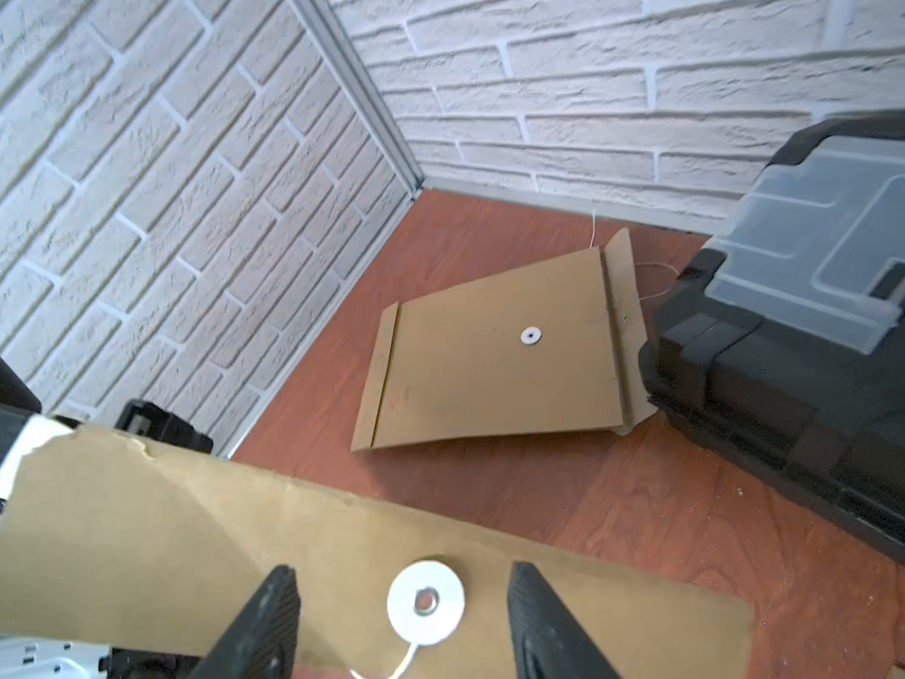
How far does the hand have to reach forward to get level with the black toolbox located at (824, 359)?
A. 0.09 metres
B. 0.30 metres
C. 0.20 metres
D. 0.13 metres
D
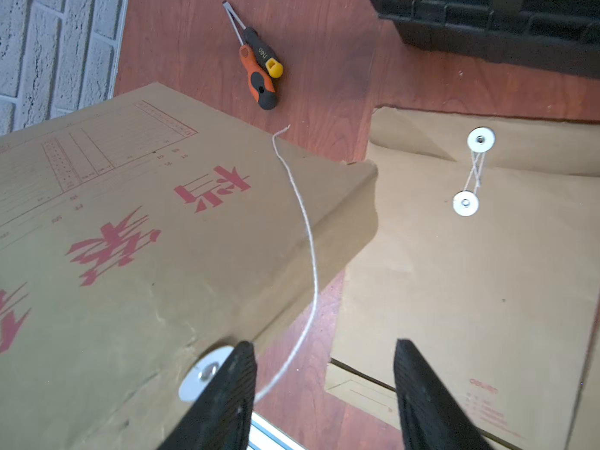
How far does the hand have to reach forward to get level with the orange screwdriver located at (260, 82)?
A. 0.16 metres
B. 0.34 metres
B
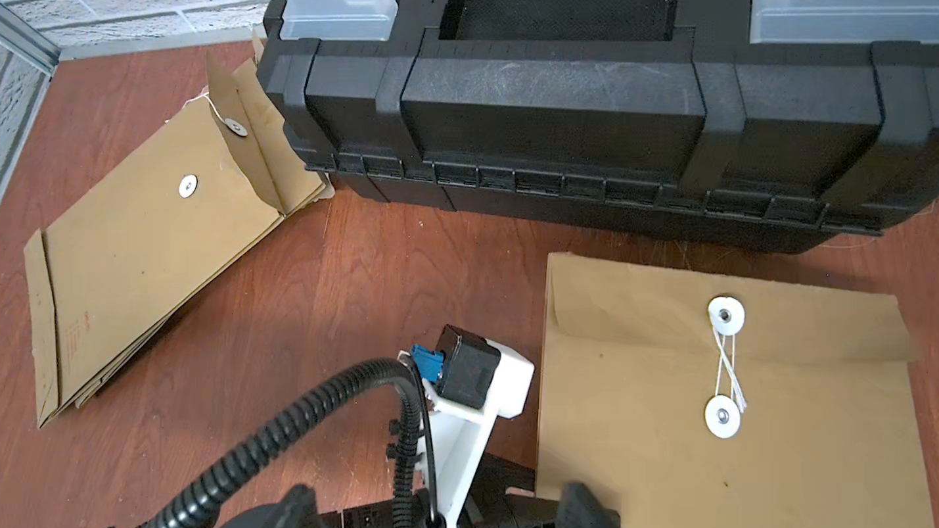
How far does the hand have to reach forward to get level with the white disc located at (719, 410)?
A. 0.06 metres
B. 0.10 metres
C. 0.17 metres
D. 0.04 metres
C
